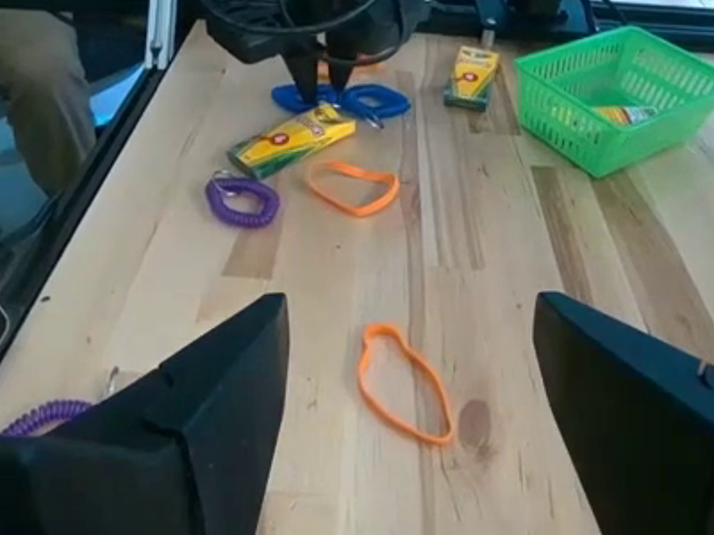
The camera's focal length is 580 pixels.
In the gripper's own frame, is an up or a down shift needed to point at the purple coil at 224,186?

down

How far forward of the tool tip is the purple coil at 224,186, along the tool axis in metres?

0.292

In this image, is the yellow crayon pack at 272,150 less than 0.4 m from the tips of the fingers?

yes

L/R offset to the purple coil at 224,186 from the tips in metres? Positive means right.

-0.113

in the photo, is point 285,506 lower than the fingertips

yes

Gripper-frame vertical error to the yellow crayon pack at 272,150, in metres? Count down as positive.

0.051

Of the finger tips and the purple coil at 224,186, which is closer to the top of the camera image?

the purple coil at 224,186

